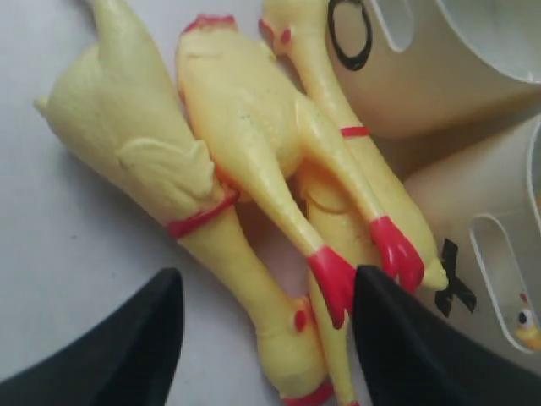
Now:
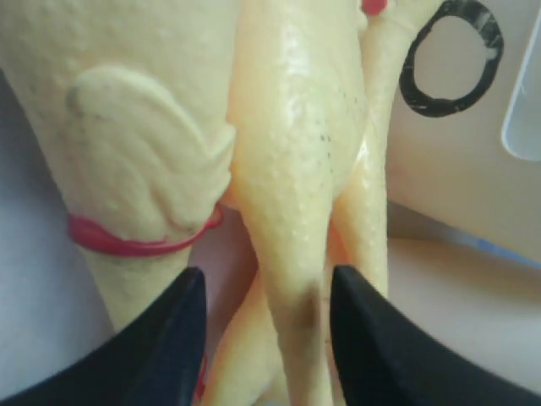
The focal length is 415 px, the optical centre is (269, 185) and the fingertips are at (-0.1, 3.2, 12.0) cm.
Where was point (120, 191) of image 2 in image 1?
[165, 194]
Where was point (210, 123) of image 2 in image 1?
[183, 142]
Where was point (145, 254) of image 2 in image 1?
[199, 223]
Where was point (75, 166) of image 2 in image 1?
[145, 195]
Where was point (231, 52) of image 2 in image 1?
[174, 108]
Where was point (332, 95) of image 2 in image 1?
[244, 96]
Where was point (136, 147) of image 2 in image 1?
[155, 168]
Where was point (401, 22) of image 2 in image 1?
[307, 32]
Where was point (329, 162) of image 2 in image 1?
[253, 126]
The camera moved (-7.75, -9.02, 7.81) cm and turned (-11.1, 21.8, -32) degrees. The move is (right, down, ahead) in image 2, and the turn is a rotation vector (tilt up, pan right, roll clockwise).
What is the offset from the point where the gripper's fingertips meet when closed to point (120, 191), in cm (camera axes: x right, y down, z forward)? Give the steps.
Match in image 1: (165, 194)
Lens distortion: small
With the camera's turn undone = (165, 194) rotated by (11.1, -21.8, 32) degrees = (11, -10)
Disparity in y = -10 - 191 = -201 px
Pixels from centre = -10 - 185 = -195 px
Depth = (focal length * move down - pixels from centre * move ahead) / disparity = (415 * (-9.02) - (-195) * 7.81) / (-201) = (-3743.3 - (-1522.95)) / (-201) = -2220.35 / (-201) = 11.0 cm
Right of the camera = (x - centre x) * depth / focal length = (120 - 269) * 11.0 / 415 = -3.9 cm
Down from the camera = (y - centre y) * depth / focal length = (191 - 185) * 11.0 / 415 = 0.2 cm
Offset = (right, down, depth) - fingertips = (-3.9, 0.2, 11.0) - (-0.1, 3.2, 12.0) = (-3.8, -3.0, -1.0) cm
Between the fingers? no
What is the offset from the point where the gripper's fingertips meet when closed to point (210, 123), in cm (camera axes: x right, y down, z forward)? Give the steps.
Match in image 1: (183, 142)
Lens distortion: small
With the camera's turn undone = (183, 142) rotated by (11.1, -21.8, 32) degrees = (65, -50)
Disparity in y = -50 - 123 = -173 px
Pixels from centre = -50 - 185 = -235 px
Depth = (focal length * move down - pixels from centre * move ahead) / disparity = (415 * (-9.02) - (-235) * 7.81) / (-173) = (-3743.3 - (-1835.35)) / (-173) = -1907.95 / (-173) = 11.0 cm
Right of the camera = (x - centre x) * depth / focal length = (210 - 269) * 11.0 / 415 = -1.6 cm
Down from the camera = (y - centre y) * depth / focal length = (123 - 185) * 11.0 / 415 = -1.6 cm
Offset = (right, down, depth) - fingertips = (-1.6, -1.6, 11.0) - (-0.1, 3.2, 12.0) = (-1.5, -4.8, -1.0) cm
Between the fingers? no
